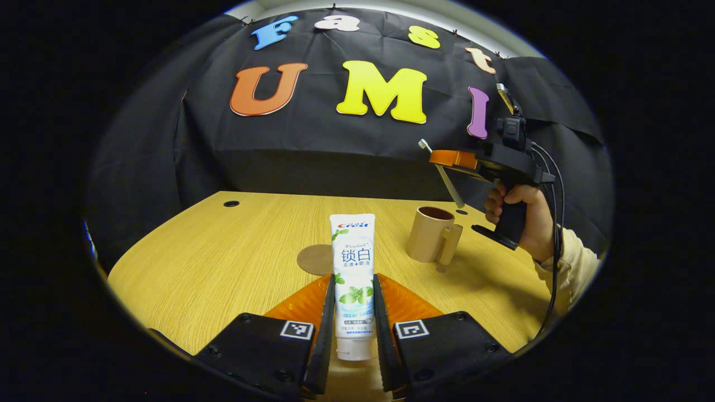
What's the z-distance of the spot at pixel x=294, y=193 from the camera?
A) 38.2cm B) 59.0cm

B

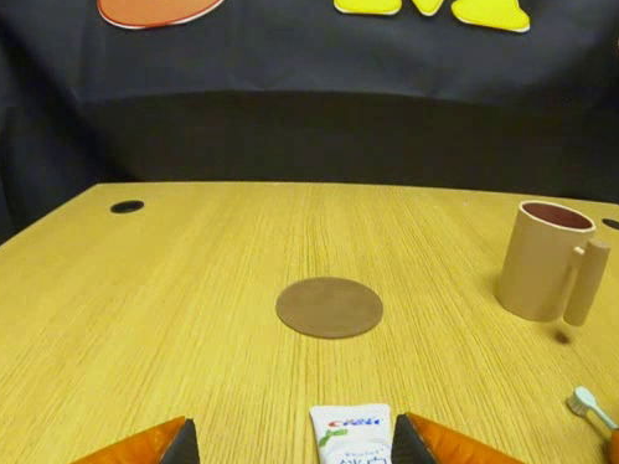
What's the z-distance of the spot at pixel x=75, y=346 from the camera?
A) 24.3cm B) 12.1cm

A

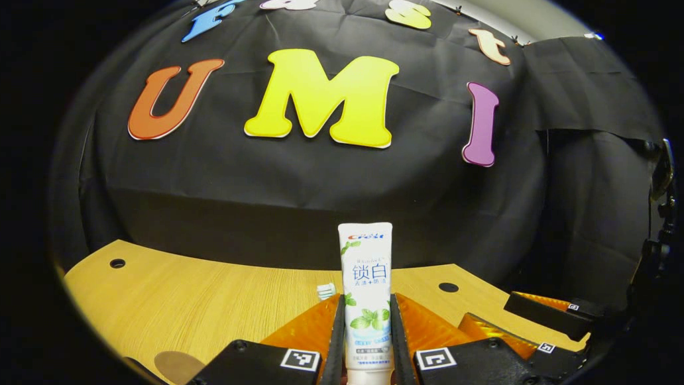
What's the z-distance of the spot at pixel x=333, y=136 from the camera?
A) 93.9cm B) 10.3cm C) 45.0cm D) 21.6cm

C

